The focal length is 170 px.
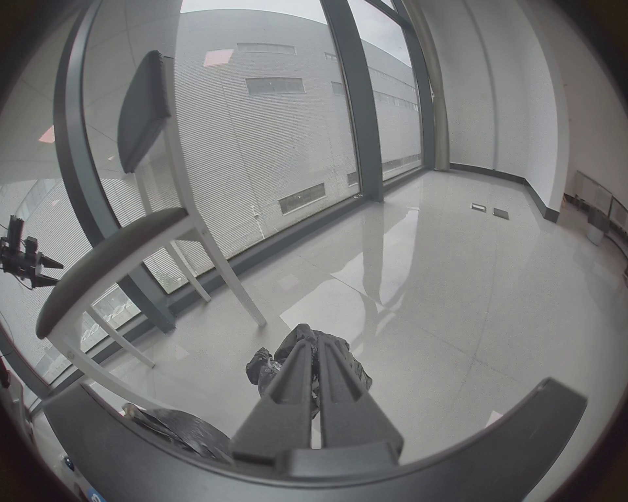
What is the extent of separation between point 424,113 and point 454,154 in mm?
682

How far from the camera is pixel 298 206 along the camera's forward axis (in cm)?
97.7

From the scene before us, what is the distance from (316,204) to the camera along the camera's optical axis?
105.2 centimetres

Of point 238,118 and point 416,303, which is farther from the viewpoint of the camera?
point 238,118

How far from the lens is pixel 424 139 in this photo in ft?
5.613

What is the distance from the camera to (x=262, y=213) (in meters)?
0.858

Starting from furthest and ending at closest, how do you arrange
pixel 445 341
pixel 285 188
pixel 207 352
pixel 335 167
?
pixel 335 167 > pixel 285 188 > pixel 207 352 > pixel 445 341

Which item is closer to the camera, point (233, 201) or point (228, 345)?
point (228, 345)

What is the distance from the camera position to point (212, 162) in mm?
625

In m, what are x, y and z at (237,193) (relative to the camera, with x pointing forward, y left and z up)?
(0.746, 0.365, 0.274)

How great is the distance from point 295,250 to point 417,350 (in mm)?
691

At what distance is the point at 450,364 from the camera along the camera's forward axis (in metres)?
0.298

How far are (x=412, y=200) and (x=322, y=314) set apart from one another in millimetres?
1122

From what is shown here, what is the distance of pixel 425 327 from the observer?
1.323 ft

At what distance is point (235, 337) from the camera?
0.505 meters

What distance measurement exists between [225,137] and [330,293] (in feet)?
2.663

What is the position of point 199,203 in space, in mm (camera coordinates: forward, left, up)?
(650, 509, 212)

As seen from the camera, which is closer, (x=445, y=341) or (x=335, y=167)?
(x=445, y=341)

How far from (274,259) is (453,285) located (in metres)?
0.787

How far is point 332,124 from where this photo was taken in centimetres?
92.3

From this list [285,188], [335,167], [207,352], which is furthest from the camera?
[335,167]

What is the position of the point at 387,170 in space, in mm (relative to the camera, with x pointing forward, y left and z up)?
(1422, -688, 751)

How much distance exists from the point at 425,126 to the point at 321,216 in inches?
79.99
